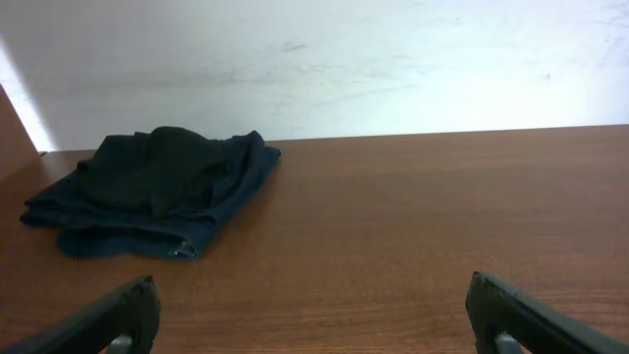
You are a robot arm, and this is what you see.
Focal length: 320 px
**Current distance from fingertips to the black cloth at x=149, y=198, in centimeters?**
My estimate: 34.3 cm.

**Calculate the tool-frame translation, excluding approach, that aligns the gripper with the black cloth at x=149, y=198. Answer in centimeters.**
Move 19.7 cm to the left and 11.6 cm down.

